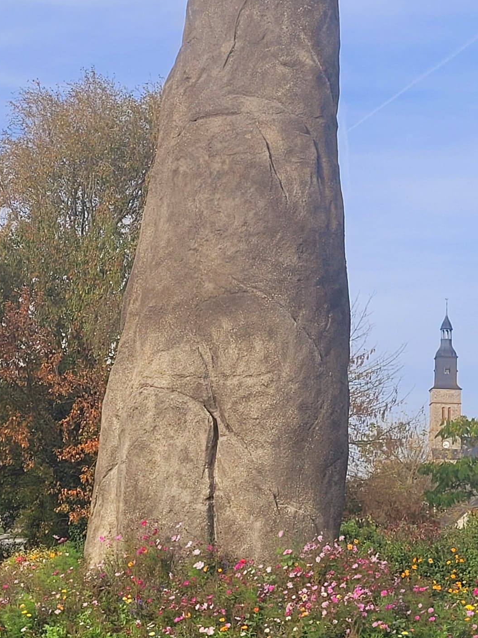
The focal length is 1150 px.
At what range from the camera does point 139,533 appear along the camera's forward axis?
12972 millimetres

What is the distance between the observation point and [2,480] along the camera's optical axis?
22612 millimetres

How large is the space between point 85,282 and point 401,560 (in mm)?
14746

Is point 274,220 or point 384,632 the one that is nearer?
point 384,632

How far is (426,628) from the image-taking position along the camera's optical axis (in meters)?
11.5

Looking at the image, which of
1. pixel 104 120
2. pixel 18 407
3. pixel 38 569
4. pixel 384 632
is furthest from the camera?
pixel 104 120

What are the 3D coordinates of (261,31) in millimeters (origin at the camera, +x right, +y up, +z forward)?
(279, 3629, 14529)

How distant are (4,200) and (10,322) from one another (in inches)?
347

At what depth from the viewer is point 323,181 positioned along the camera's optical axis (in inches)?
555

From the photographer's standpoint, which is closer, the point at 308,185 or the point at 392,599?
the point at 392,599

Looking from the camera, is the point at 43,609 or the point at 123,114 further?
the point at 123,114

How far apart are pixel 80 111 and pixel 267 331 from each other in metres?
19.4

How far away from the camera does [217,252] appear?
1358 centimetres

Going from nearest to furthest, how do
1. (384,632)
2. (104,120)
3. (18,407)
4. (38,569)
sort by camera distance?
1. (384,632)
2. (38,569)
3. (18,407)
4. (104,120)

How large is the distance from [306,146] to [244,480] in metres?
4.15

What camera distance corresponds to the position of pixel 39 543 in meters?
21.8

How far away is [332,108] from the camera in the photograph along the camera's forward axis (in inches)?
578

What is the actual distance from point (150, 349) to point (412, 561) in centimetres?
439

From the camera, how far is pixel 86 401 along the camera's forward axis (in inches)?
865

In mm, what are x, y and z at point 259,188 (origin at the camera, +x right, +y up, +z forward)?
(247, 1546, 13690)

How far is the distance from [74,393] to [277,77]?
32.8 feet

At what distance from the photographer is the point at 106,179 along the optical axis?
30.7 m

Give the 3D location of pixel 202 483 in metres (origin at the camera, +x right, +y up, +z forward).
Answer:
(-0.41, -1.85, 12.98)
